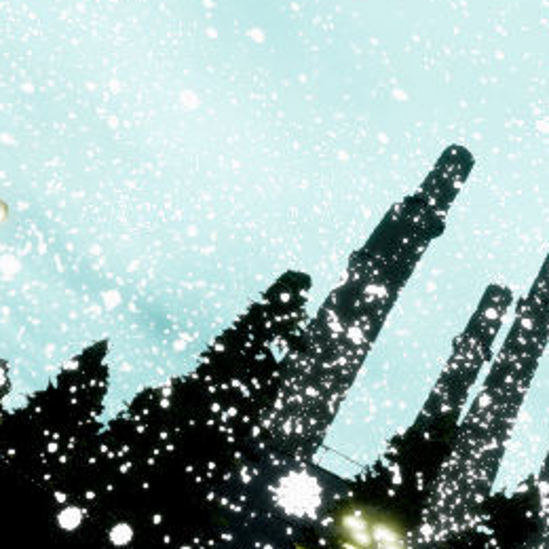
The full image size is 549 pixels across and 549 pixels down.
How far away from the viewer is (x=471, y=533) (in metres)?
27.7

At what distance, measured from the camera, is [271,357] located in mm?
31147

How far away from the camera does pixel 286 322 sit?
31657 millimetres

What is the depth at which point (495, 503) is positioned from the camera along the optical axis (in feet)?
93.6

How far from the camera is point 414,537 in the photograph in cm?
3124

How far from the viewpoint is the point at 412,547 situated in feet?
102

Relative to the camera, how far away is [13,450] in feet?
75.3

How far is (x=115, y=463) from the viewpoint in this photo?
28.9 metres
